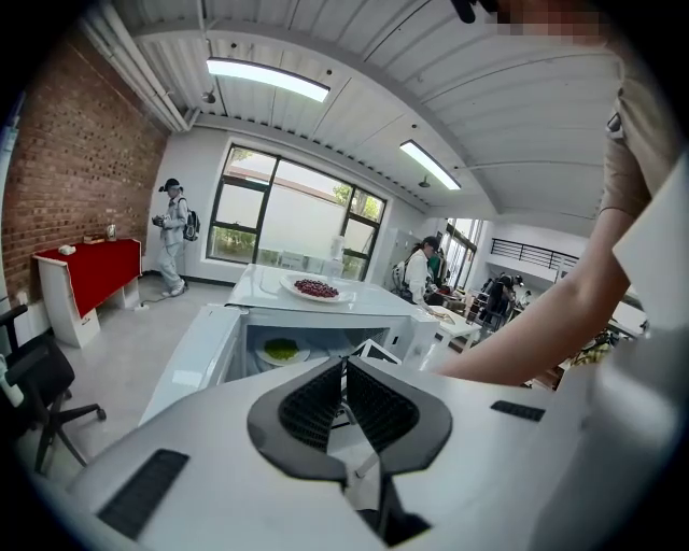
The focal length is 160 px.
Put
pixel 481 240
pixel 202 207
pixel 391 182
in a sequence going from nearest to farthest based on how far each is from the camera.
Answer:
pixel 202 207 → pixel 391 182 → pixel 481 240

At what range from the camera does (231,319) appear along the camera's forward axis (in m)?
0.173

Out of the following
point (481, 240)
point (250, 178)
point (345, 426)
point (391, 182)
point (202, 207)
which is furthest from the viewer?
point (481, 240)

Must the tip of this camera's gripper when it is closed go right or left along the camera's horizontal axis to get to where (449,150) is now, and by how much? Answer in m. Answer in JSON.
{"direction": "right", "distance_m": 1.306}

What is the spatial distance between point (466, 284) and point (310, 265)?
18.769 feet

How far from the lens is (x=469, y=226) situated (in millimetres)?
4848

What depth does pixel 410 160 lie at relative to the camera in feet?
7.684

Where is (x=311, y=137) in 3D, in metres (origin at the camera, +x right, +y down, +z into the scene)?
(-0.572, -2.514, 2.338)

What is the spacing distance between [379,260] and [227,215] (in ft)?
11.115

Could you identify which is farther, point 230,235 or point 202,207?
point 230,235

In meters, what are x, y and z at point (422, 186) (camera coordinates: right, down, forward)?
(1.323, -1.539, 2.372)

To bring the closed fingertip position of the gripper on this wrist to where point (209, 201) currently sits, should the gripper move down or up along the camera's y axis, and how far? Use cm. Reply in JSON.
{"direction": "up", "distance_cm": 138.3}

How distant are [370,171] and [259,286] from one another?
368.3cm

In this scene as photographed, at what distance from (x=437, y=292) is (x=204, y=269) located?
542.1cm

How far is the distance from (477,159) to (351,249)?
304.3cm

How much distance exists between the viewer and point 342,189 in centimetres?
335.3

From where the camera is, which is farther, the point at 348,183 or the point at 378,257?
the point at 378,257

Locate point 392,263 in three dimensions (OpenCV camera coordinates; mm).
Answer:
(1108, -339, 3611)

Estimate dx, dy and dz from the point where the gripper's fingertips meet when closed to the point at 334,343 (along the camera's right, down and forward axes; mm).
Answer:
(-39, 162, 399)

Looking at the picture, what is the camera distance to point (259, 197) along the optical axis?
2748mm

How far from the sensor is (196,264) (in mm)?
2391

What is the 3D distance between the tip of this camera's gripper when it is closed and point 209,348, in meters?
0.133

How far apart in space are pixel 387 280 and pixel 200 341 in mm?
3750

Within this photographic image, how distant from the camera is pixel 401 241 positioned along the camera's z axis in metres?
3.526

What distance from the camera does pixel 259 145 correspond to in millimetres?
2313

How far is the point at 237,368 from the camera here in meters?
0.199

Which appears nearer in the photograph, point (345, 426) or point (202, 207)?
point (345, 426)
